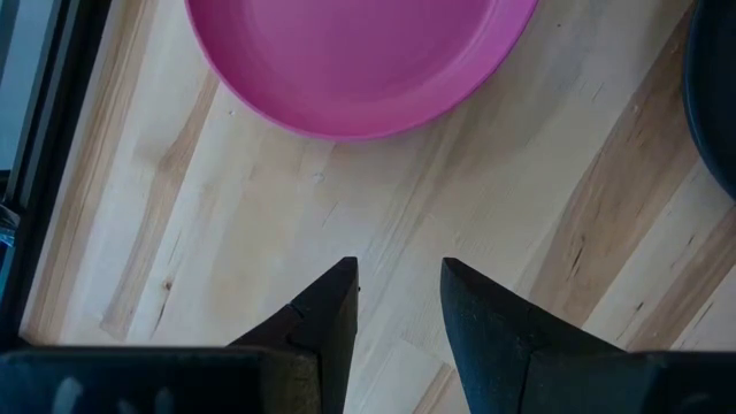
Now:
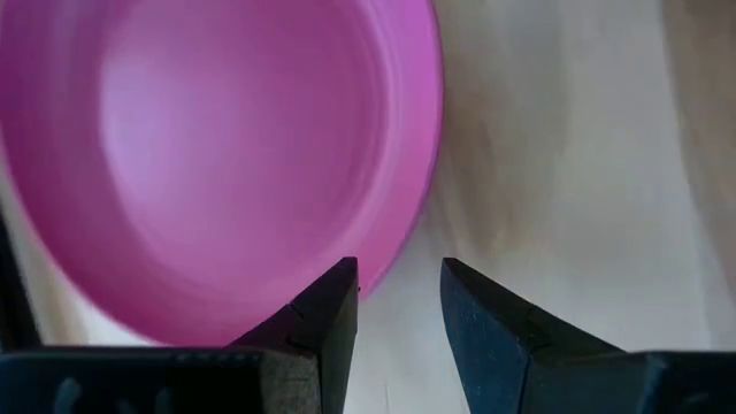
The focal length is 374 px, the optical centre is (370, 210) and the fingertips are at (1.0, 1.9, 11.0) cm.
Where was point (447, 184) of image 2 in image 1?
[459, 118]
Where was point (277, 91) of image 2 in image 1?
out of view
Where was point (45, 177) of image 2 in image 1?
out of view
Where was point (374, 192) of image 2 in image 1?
[422, 91]
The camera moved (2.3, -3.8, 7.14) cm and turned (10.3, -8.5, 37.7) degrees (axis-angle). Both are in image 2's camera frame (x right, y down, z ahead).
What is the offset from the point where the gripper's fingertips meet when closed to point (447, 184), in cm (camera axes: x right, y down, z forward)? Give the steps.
In image 1: (459, 118)
Lens distortion: small
With the camera's turn undone = (459, 118) rotated by (-10.3, 8.5, -37.7) degrees = (457, 128)
Shift in y = 128 − 184 = -56 px
Pixels from centre = 128 − 210 = -82 px
Depth = (focal length × move down − pixels from centre × move ahead) / shift = (374 × (-3.8) − (-82) × 7.14) / (-56) = (-1421.2 − (-585.48)) / (-56) = -835.72 / (-56) = 14.9 cm
Right of the camera = (x − centre x) × depth / focal length = (447 − 370) × 14.9 / 374 = 3.1 cm
Down from the camera = (y − centre y) × depth / focal length = (184 − 210) × 14.9 / 374 = -1.0 cm
Offset = (right, down, depth) − fingertips = (3.1, -1.0, 14.9) − (1.0, 1.9, 11.0) = (2.1, -2.9, 3.9) cm
If I closed now, would that point be between the fingertips? no
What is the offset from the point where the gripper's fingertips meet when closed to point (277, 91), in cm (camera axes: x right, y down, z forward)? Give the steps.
In image 1: out of view, so can't triangulate
Estimated depth ≈ 15.0 cm
Right of the camera = (x − centre x) × depth / focal length = (277 − 370) × 15.0 / 374 = -3.7 cm
Down from the camera = (y − centre y) × depth / focal length = (91 − 210) × 15.0 / 374 = -4.8 cm
Offset = (right, down, depth) − fingertips = (-3.7, -4.8, 15.0) − (1.0, 1.9, 11.0) = (-4.7, -6.7, 4.0) cm
If I closed now, would that point be between the fingertips? no
